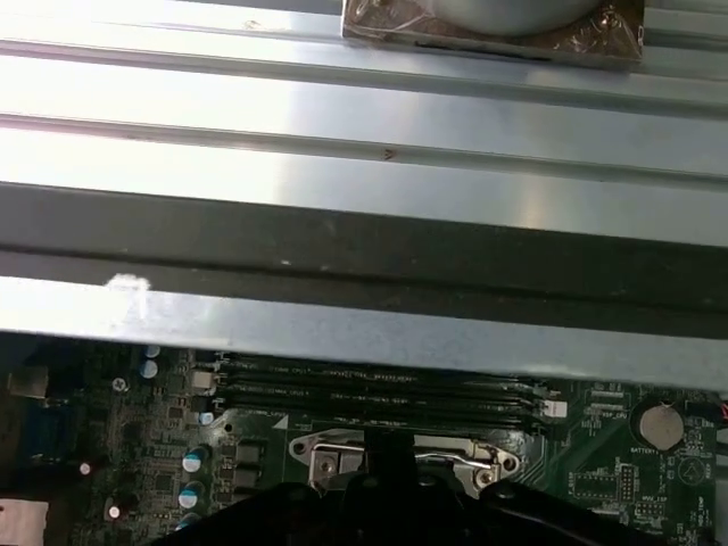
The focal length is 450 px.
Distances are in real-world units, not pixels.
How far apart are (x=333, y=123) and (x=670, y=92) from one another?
185 mm

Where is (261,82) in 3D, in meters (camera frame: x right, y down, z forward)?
(-0.053, -0.103, 0.236)

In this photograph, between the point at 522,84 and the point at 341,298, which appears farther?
the point at 522,84

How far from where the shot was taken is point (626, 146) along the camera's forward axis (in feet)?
0.788

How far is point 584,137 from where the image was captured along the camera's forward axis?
0.240 meters

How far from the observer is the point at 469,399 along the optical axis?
201mm

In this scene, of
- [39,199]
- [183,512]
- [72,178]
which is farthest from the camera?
[72,178]

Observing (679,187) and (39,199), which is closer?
(39,199)

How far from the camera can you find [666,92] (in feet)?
0.802

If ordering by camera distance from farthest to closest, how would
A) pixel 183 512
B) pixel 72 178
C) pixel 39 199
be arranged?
pixel 72 178, pixel 183 512, pixel 39 199

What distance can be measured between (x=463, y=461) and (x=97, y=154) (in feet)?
0.755

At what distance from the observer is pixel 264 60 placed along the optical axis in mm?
236

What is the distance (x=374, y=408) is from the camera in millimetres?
200

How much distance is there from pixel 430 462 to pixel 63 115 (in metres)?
0.247

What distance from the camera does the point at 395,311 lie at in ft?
0.186

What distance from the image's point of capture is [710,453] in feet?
0.672

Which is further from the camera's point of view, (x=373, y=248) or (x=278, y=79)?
(x=278, y=79)

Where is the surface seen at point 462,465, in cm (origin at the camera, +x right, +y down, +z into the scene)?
(4.4, 8.2, 19.6)

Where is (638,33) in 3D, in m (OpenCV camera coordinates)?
(0.149, -0.131, 0.239)

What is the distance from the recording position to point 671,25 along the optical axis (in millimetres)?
247

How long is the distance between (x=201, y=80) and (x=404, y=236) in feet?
0.730

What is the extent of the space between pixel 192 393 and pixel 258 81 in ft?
0.525

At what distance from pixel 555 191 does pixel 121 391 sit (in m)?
0.232
